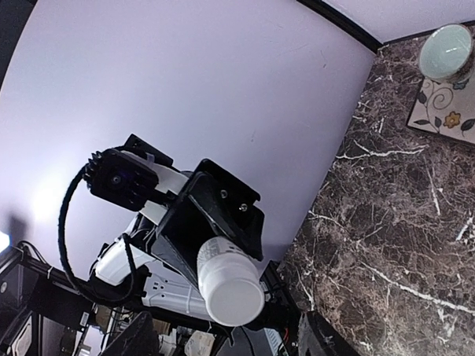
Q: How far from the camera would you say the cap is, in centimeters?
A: 11.8 centimeters
